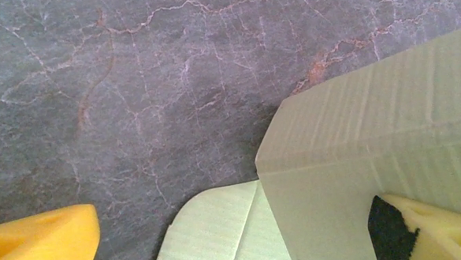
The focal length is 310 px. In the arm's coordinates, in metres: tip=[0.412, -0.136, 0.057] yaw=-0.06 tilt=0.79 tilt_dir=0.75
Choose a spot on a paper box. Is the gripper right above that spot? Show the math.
Paper box: pixel (373, 167)
Going straight down, the gripper lands at: (175, 188)
Offset right in the picture ≈ 0.031 m
Offset up in the picture ≈ 0.013 m
Picture right, in the arm's axes = (cos(yaw), sin(yaw)) = (cos(-0.06), sin(-0.06)) = (0.998, -0.060)
Picture up, in the arm's axes = (-sin(yaw), cos(yaw)) = (0.060, 0.998)
Move = offset right × picture right + offset up × picture up = 0.031 × (0.998, -0.060) + 0.013 × (0.060, 0.998) = (0.032, 0.011) m
New position = tip + move = (0.412, -0.136) + (0.032, 0.011) = (0.444, -0.125) m
Distance to move = √(0.032² + 0.011²) = 0.034 m
Lined up (within 0.02 m)? 0.034 ≥ 0.02, so no
